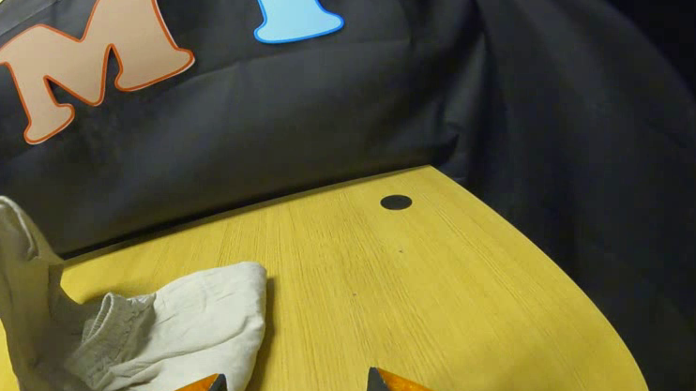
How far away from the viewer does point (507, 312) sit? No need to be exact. About 0.27 meters.
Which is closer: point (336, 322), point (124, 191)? Point (336, 322).
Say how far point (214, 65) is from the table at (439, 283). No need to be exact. About 0.56 meters.
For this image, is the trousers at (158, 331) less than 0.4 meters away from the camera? Yes.
